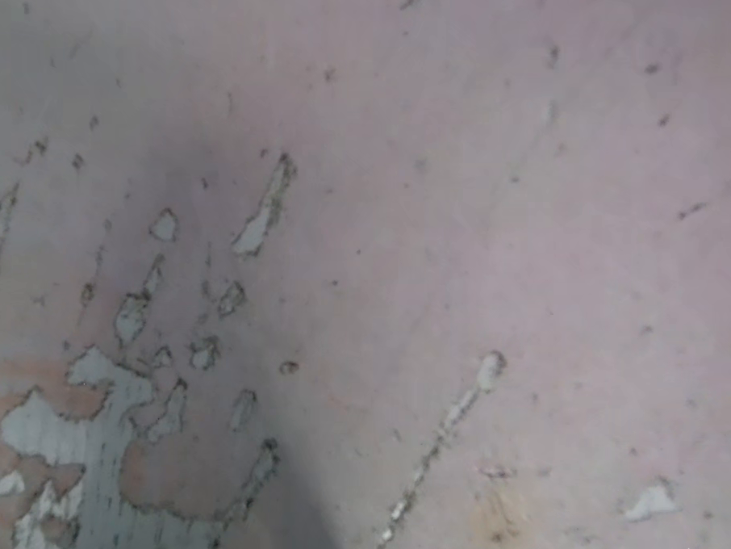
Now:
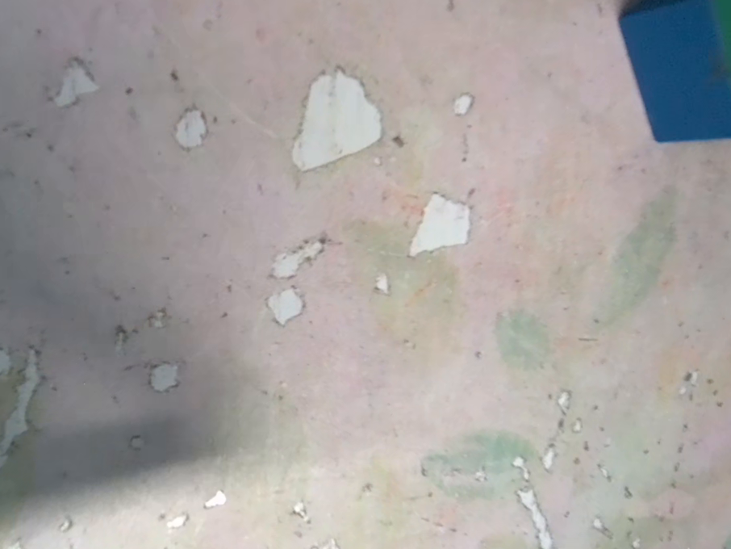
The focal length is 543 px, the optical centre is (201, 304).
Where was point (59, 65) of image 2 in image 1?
[641, 482]
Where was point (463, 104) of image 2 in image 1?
out of view
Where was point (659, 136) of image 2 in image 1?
out of view
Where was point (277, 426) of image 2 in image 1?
out of view
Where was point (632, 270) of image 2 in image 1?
out of view
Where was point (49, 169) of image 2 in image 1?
out of view
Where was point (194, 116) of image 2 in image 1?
out of view
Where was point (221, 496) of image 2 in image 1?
out of view
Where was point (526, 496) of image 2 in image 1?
out of view
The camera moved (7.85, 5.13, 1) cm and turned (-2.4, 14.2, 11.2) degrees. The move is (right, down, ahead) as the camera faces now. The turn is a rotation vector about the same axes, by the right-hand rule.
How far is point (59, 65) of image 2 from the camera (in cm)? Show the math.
Same point in image 1: (641, 482)
Lens distortion: small, but non-square pixels can throw off triangulation
Depth by eye ≈ 9.8 cm
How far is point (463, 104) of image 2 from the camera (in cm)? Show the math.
Same point in image 1: out of view, so can't triangulate
Depth by eye ≈ 11.9 cm
